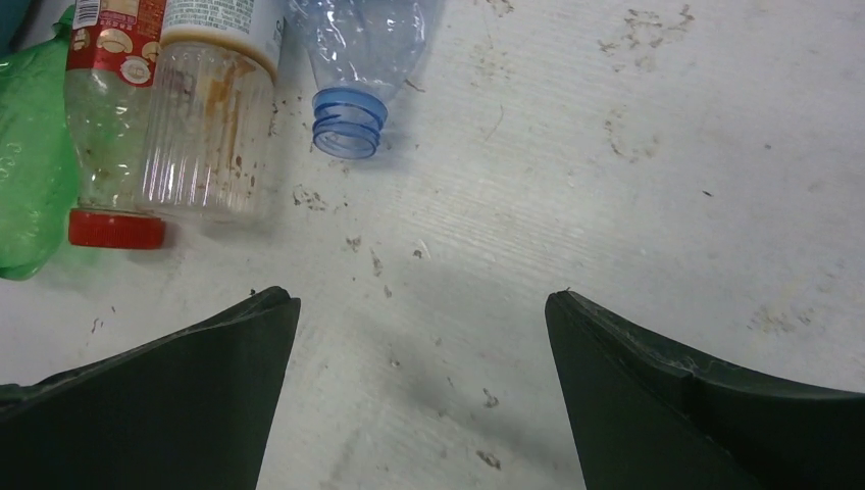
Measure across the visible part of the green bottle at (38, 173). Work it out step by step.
Real size ≈ 12.5 cm
Endpoints: (38, 45), (38, 270)
Apparent size = 270 - 45 = 225 px
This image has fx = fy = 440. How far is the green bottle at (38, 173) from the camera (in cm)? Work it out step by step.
Depth = focal length · real size / apparent size = 440 · 12.5 / 225 = 24.4 cm
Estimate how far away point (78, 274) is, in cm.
26.4
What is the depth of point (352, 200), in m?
0.217
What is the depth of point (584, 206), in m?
0.186
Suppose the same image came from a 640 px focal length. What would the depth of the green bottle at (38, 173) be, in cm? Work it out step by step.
Depth = focal length · real size / apparent size = 640 · 12.5 / 225 = 35.6 cm
